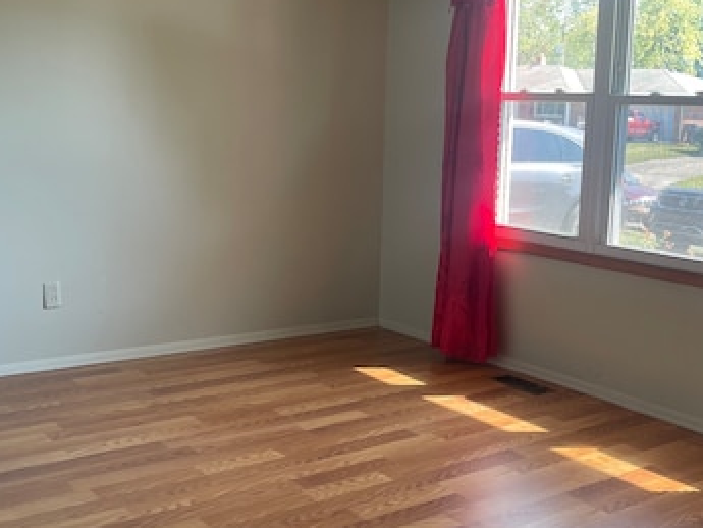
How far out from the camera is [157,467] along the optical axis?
341 centimetres

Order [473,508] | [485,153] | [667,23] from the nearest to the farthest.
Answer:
1. [473,508]
2. [667,23]
3. [485,153]

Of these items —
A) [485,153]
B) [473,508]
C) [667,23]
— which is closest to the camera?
[473,508]

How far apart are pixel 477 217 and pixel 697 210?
1218 millimetres

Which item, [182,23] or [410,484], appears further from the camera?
[182,23]

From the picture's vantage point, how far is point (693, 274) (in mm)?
3758

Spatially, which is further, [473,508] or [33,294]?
[33,294]

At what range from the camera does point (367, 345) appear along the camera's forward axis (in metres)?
5.17

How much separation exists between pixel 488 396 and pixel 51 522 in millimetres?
2032

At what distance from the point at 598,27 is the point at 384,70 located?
1.58m

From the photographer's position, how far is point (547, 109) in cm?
445

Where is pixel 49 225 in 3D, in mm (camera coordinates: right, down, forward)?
(-1411, -187, 4503)

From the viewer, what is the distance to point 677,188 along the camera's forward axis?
3.86 m

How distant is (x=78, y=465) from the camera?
343 cm

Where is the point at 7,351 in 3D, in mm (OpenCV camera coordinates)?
(-1596, 405, 4504)

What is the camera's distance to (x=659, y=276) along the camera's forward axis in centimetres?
391

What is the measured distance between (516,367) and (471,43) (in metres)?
1.68

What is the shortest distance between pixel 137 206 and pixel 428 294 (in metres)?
1.66

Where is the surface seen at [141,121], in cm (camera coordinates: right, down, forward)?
(-103, -71, 467)

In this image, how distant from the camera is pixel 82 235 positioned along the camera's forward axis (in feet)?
15.1

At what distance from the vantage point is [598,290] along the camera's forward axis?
422 centimetres

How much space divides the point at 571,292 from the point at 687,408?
2.62ft

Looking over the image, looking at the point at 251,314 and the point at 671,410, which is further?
the point at 251,314
